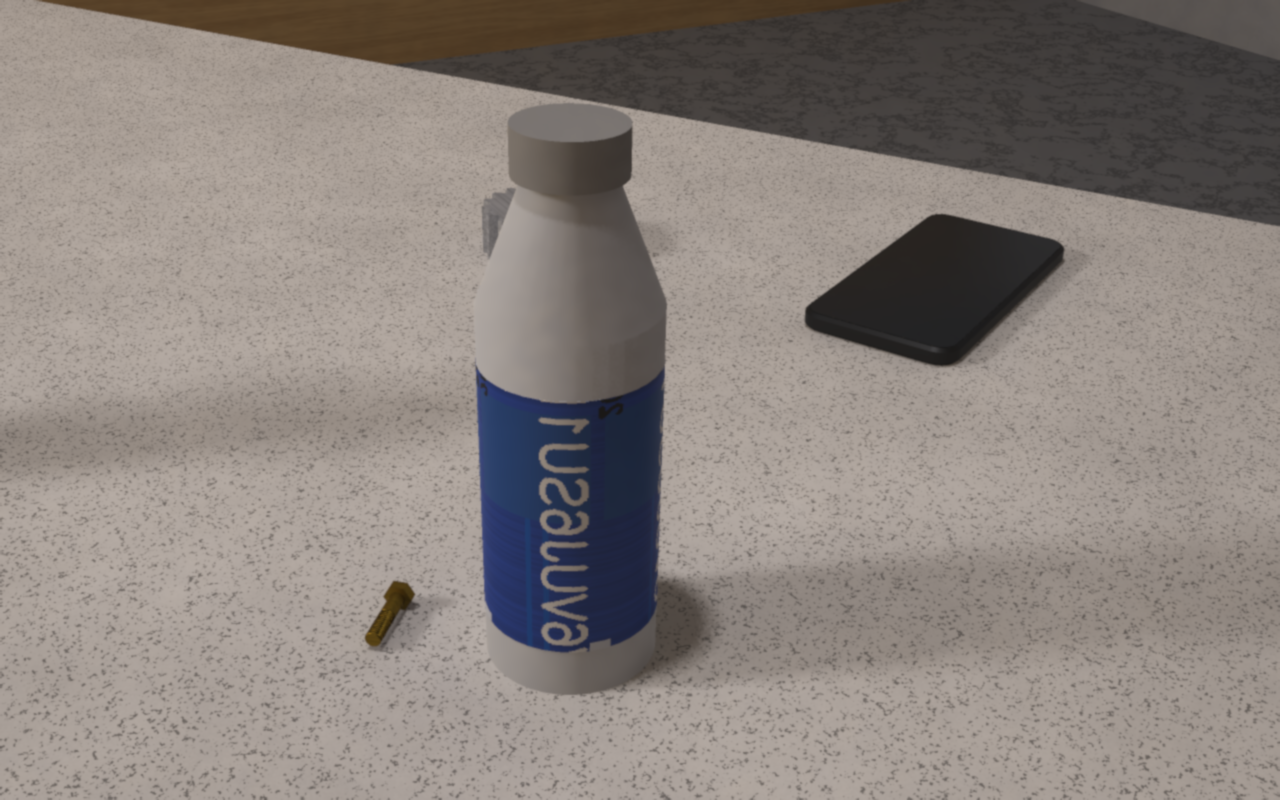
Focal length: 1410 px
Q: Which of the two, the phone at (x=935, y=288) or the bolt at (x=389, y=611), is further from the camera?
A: the phone
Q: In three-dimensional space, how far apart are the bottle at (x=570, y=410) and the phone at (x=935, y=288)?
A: roughly 31.2 cm
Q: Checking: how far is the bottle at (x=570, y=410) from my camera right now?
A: roughly 34.8 cm
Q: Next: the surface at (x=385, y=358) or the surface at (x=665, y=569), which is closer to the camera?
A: the surface at (x=665, y=569)
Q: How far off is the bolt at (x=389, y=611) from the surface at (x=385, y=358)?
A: roughly 17.5 cm
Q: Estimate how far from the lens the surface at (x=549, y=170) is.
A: roughly 32.9 cm
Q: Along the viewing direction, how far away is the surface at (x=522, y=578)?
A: roughly 37.6 cm
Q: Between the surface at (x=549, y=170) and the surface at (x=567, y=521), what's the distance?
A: roughly 9.2 cm
